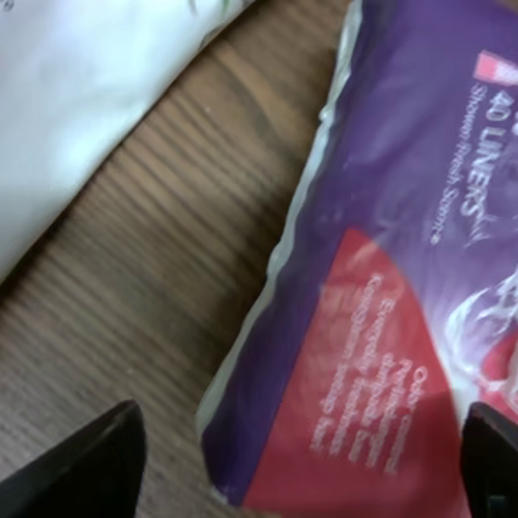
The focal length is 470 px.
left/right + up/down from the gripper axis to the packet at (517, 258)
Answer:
Move the gripper 4.8 cm right and 2.8 cm up.
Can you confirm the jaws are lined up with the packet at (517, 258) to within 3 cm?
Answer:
no
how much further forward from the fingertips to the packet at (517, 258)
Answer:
Around 2.1 cm forward.
